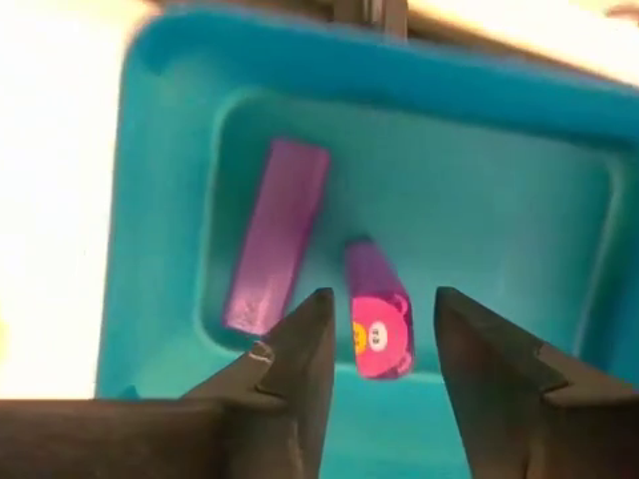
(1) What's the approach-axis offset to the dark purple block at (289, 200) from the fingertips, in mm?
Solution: Around 63 millimeters to go.
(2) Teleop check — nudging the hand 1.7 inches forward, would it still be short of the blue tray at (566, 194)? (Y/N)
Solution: Y.
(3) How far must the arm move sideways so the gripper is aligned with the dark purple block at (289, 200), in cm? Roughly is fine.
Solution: Something like 3 centimeters to the left.
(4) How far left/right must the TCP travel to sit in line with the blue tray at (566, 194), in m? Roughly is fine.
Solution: Approximately 0.08 meters to the right.
